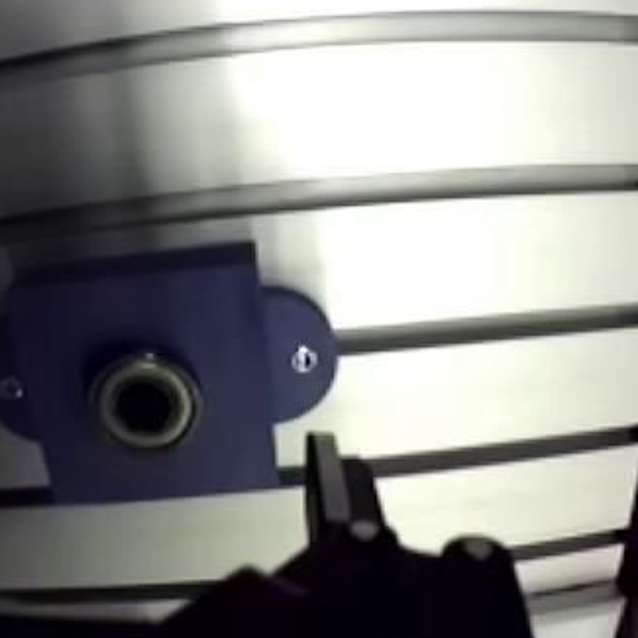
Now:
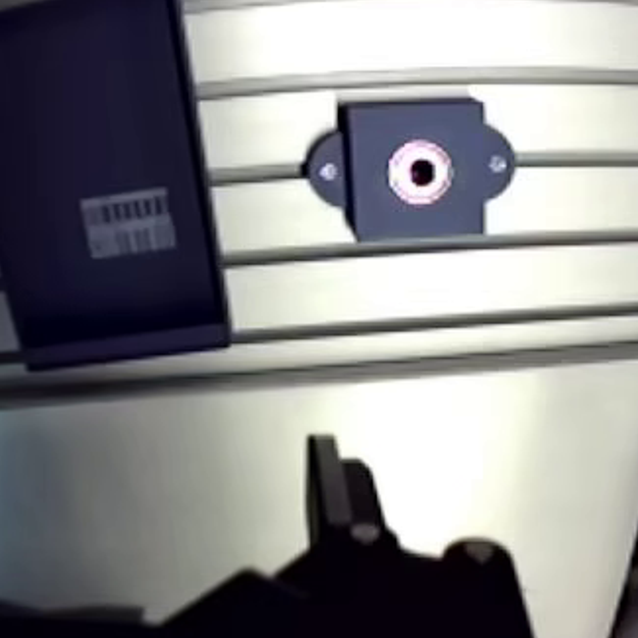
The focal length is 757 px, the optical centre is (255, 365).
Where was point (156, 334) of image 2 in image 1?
out of view
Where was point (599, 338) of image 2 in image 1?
hidden
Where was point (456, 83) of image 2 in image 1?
[229, 215]
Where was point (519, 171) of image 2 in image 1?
[349, 363]
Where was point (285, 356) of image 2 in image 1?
hidden
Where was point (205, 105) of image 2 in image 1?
out of view
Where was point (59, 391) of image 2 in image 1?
out of view
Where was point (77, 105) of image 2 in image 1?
out of view
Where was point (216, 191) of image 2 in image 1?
out of view
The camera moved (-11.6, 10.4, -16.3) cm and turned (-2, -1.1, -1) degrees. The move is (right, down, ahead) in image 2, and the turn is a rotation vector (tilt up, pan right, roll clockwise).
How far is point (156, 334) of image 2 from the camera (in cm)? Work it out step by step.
Same point in image 1: out of view, so can't triangulate
Estimated depth ≈ 43.1 cm
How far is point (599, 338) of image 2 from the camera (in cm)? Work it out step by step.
Same point in image 1: hidden, so can't triangulate
Estimated depth ≈ 45.7 cm
